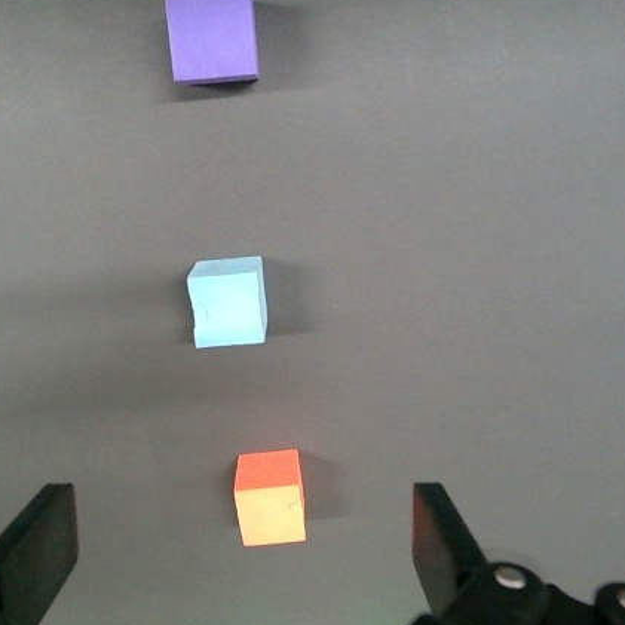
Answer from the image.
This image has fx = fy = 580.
- Where would you grab the purple block at pixel column 213, row 39, its right or left side, to pull it in toward the middle of the image?
A: right
B: left
- A
- Reading the image from its top edge downward, does the blue block at pixel column 226, row 287 come after the orange block at pixel column 269, row 484?
A: no
B: yes
- A
- Is more or less of the purple block at pixel column 213, row 39 found on the photo's right half than on its left half?
A: less
B: more
- A
